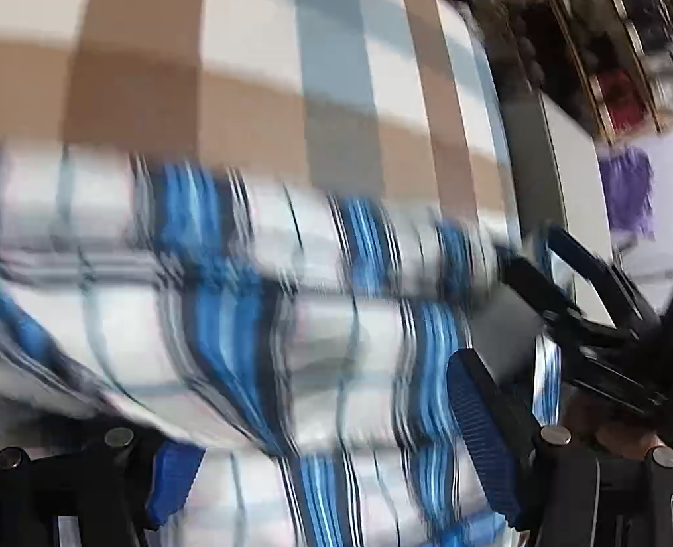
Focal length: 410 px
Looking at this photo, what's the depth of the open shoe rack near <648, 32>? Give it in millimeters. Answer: Around 853 millimeters.
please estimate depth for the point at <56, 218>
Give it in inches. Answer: The point at <56, 218> sits about 4.4 inches away.
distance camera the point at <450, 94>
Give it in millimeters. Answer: It's roughly 343 millimeters from the lens.
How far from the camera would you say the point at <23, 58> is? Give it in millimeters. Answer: Estimated at 118 millimeters.
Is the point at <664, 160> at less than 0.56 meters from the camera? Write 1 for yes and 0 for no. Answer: 0
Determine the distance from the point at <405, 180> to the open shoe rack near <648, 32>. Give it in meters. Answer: My estimate is 1.335 meters.
